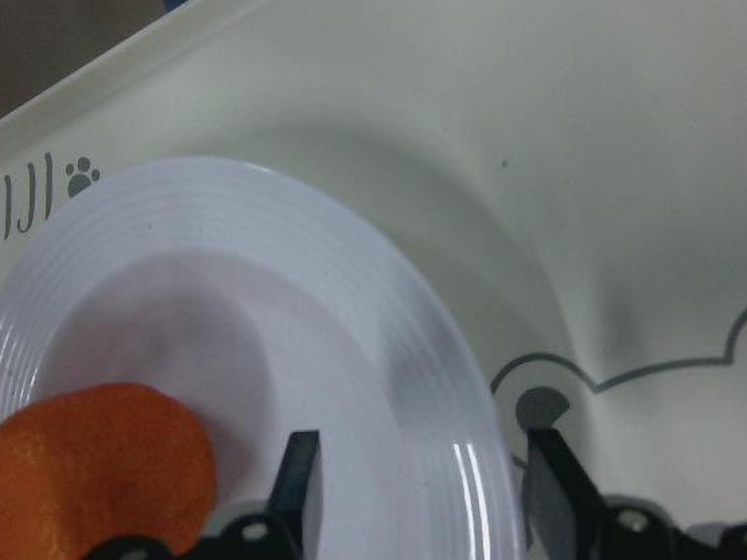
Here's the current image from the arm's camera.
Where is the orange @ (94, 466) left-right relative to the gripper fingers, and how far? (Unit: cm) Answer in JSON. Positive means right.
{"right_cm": -9.6}

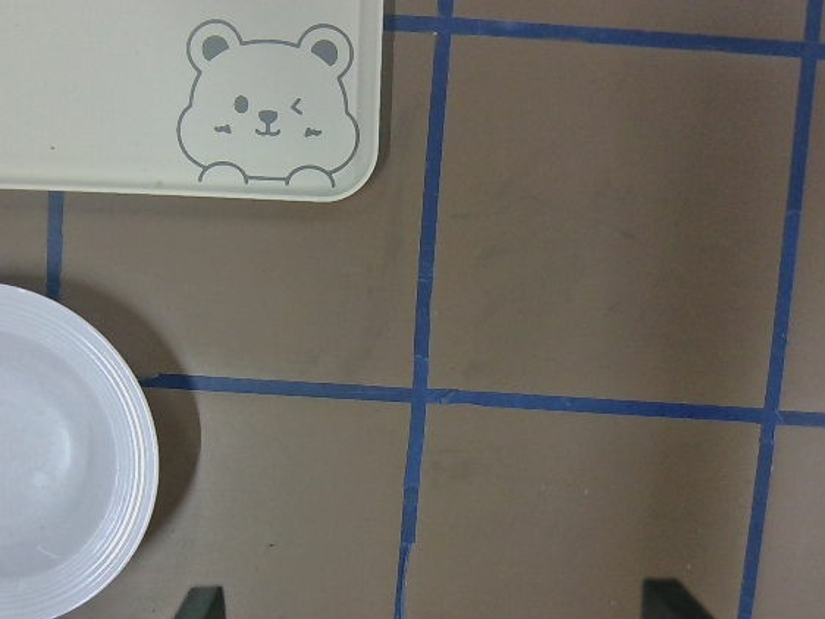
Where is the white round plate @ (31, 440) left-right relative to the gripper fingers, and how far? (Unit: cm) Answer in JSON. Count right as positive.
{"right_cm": -24.4}

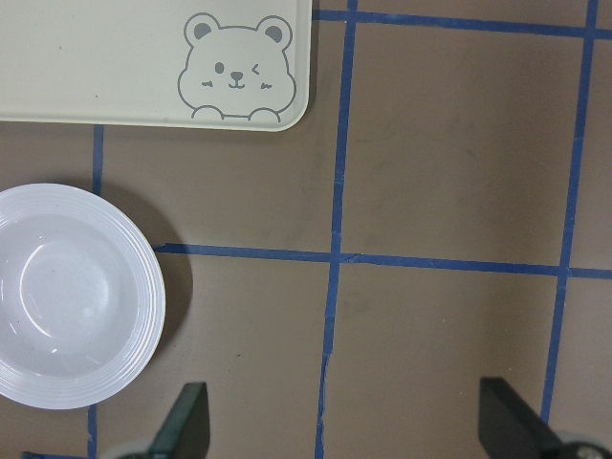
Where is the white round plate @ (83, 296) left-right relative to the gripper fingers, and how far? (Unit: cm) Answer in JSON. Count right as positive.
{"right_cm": -24.3}

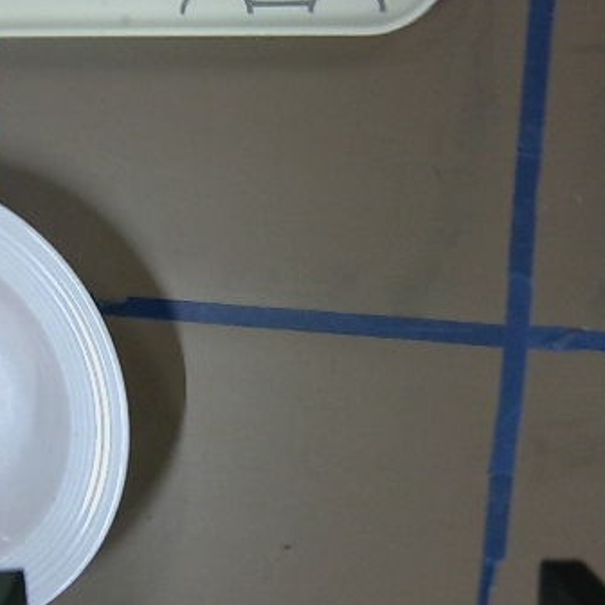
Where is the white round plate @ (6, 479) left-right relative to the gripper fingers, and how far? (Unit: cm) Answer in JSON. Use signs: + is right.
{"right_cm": -11.5}

